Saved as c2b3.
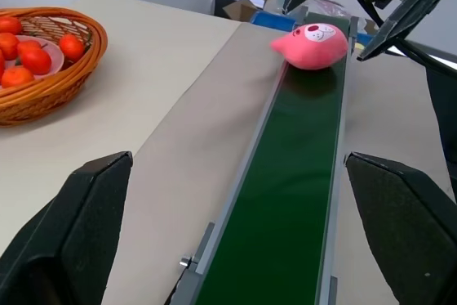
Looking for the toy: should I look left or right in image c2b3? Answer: right
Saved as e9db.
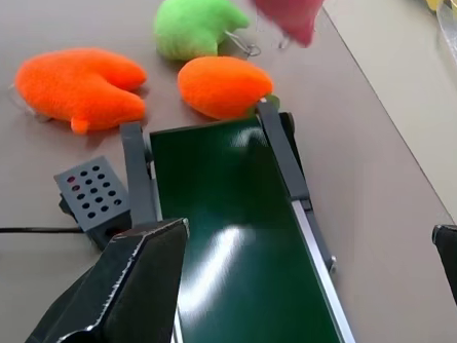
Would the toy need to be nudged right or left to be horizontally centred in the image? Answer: right
